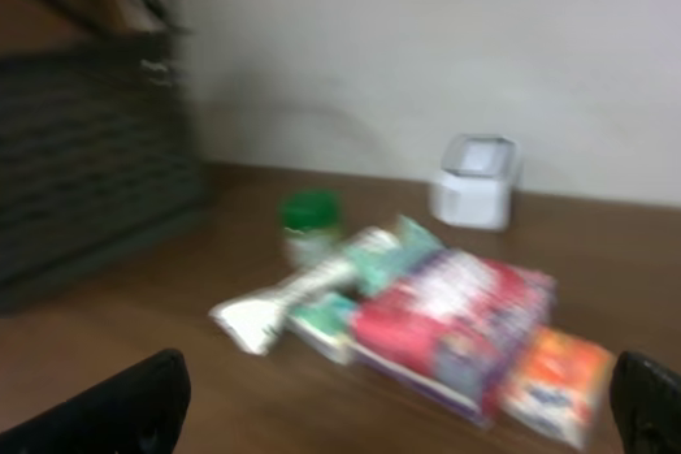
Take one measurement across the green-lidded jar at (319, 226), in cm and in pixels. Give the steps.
Actual span ≈ 6.2 cm
Endpoints: (284, 231), (340, 224)
Apparent span = √((340 - 284)² + (231 - 224)²) = 56 px
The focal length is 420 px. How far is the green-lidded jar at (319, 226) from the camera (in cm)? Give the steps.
Distance = focal length · actual span / apparent span = 420 · 6.2 / 56 = 46.5 cm
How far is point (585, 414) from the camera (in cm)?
26.7
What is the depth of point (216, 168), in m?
0.931
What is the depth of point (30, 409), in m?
0.347
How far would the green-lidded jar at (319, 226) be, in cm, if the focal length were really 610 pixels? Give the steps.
Distance = focal length · actual span / apparent span = 610 · 6.2 / 56 = 67.5 cm
